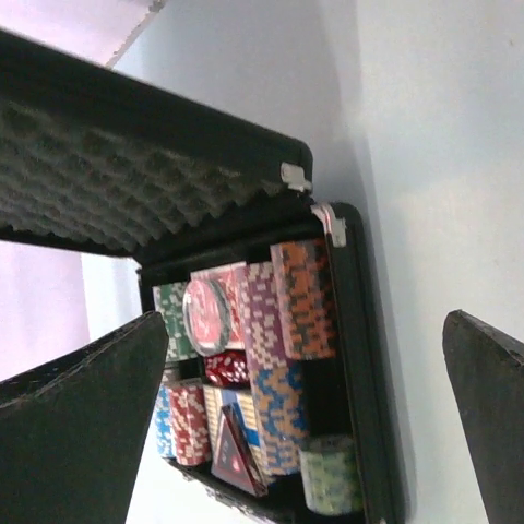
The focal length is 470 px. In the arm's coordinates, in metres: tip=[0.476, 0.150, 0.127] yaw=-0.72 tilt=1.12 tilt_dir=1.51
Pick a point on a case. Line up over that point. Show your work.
Case: pixel (10, 144)
Going straight down, the gripper lands at: (498, 284)
Offset right in the picture ≈ -0.160 m
Offset up in the picture ≈ 0.071 m
Picture right, in the arm's axes = (cos(yaw), sin(yaw)) = (cos(-0.72), sin(-0.72)) = (0.752, -0.659)
Picture up, in the arm's axes = (-sin(yaw), cos(yaw)) = (0.659, 0.752)
Move = offset right * picture right + offset up * picture up = -0.160 * (0.752, -0.659) + 0.071 * (0.659, 0.752) = (-0.074, 0.159) m
New position = tip + move = (0.476, 0.150) + (-0.074, 0.159) = (0.402, 0.309) m
Length of the move = sqrt((-0.074)^2 + 0.159^2) = 0.175 m
Lined up already (within 0.02 m)? 0.175 >= 0.02, so no
